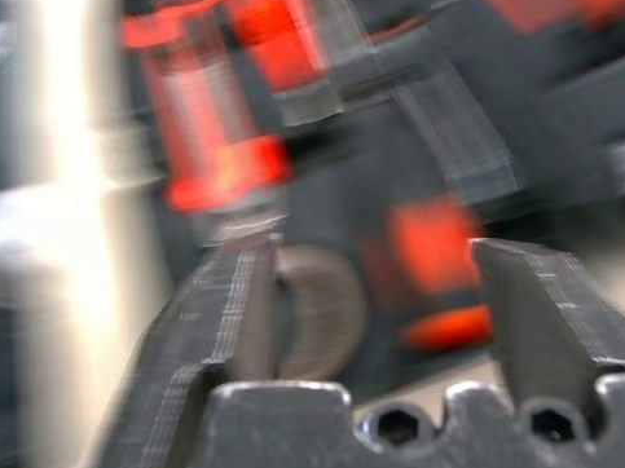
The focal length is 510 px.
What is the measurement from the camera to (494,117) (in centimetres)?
17.0

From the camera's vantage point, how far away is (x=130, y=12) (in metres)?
0.243

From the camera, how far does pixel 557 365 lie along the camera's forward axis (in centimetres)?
6.7

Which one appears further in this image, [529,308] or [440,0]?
[440,0]

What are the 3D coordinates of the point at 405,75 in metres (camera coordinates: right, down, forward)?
(0.035, -0.060, 0.189)

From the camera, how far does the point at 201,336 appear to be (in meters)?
0.065

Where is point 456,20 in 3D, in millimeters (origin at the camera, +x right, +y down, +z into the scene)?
(54, -81, 188)

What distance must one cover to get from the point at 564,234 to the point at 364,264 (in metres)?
0.062

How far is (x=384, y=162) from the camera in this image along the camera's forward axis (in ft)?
0.585

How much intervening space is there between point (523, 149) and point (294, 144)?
0.267 feet

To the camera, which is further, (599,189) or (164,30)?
(164,30)

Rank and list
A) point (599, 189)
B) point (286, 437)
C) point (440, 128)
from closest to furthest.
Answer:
point (286, 437) → point (599, 189) → point (440, 128)

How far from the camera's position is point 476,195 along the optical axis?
0.163 m

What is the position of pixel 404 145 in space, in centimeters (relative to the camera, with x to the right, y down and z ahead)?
(3.3, -3.2, 17.9)

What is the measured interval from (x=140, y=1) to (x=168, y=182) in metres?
0.103

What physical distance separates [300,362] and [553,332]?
98 millimetres

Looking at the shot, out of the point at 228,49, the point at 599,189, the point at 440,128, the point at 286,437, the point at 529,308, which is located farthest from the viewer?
the point at 228,49

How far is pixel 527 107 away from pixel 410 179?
0.045 m

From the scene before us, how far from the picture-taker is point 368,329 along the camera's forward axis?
0.155 meters

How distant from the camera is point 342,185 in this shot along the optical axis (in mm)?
180

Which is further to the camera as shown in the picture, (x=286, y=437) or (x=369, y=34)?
(x=369, y=34)

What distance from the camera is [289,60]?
20.8cm

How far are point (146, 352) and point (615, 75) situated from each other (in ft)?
0.548
